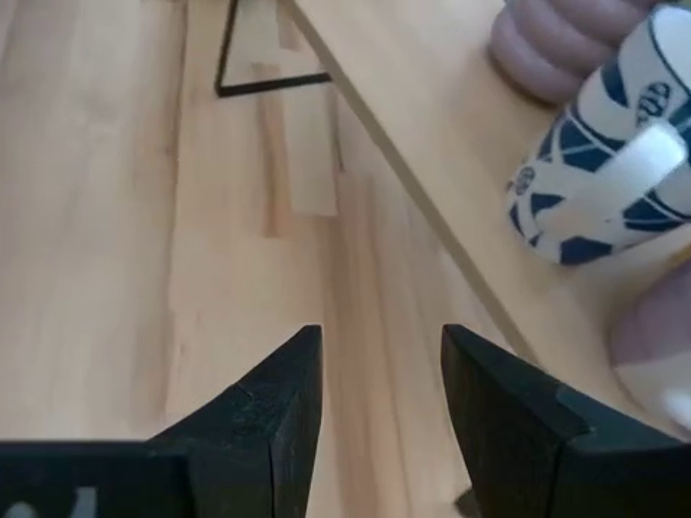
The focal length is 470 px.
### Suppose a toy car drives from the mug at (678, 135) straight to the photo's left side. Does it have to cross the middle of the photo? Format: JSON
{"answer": "yes"}

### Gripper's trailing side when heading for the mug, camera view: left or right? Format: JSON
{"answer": "left"}

